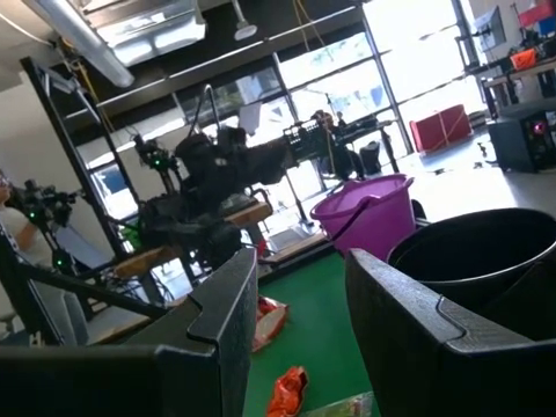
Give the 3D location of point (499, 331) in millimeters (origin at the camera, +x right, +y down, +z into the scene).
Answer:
(37, 21, 63)

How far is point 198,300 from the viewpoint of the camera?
75 mm

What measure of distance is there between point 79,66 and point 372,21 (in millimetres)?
3455

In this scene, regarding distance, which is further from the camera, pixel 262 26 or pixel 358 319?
pixel 262 26

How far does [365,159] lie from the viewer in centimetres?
419.1

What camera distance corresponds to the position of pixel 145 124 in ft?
14.864

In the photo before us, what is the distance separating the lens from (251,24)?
445.9 cm

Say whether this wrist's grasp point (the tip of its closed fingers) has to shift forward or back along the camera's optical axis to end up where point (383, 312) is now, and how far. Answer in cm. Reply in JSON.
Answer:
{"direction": "back", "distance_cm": 3.0}

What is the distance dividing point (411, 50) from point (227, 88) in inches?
90.39

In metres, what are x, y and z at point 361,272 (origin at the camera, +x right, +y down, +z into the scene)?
(0.020, 0.015, 0.091)

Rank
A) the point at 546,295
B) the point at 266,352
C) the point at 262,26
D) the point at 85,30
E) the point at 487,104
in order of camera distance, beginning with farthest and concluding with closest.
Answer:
the point at 262,26 > the point at 487,104 > the point at 85,30 > the point at 266,352 > the point at 546,295

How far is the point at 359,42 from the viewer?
4597mm

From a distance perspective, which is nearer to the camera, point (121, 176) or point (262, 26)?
point (121, 176)

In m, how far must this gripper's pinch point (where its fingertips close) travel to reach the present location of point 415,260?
0.316

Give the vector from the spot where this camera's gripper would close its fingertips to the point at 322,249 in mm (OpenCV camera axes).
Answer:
(86, 70, 703)

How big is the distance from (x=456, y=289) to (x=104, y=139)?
3761 mm

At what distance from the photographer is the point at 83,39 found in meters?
3.364

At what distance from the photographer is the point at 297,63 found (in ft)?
15.050

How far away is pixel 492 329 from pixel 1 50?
4.649 m

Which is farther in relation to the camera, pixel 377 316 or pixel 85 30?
pixel 85 30

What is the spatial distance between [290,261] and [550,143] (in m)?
3.531

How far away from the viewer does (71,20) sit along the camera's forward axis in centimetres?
309.5

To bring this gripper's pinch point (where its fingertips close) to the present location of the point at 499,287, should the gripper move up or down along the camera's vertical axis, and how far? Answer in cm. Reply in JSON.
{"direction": "down", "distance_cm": 3.8}

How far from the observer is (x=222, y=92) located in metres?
4.574

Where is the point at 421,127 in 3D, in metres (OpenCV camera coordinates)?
(1.778, -1.002, 4.684)

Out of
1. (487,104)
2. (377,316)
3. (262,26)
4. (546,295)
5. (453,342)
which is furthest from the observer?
(262,26)

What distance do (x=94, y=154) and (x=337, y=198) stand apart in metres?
3.504
